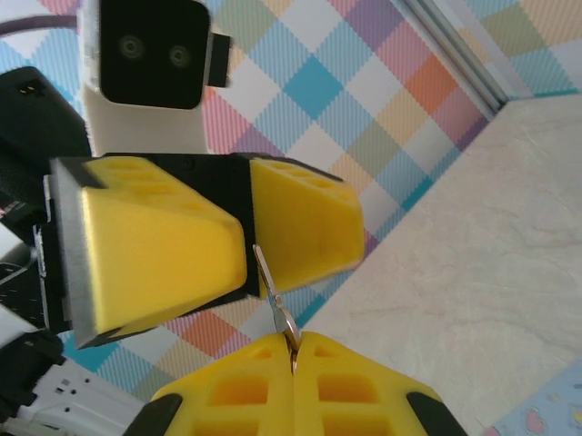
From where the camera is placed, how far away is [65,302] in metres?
0.13

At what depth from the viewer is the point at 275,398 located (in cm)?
6.3

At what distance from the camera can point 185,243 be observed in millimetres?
78

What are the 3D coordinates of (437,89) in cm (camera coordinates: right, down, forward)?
(31.3, -26.9, 73.5)

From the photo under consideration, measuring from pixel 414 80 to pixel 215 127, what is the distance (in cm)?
41.2

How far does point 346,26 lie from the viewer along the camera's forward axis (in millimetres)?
675

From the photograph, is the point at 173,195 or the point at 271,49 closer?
the point at 173,195

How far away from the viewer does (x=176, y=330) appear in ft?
2.49

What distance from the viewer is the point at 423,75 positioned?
723mm

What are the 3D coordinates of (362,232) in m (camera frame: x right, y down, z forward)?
(0.023, 0.004, 0.108)

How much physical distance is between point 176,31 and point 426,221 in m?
0.59

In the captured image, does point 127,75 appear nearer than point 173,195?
No

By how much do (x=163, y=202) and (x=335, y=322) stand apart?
612mm

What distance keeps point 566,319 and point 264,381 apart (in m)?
0.40

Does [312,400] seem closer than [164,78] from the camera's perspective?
Yes

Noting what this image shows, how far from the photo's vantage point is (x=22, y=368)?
15.18 inches

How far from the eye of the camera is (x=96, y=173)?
9.5 cm
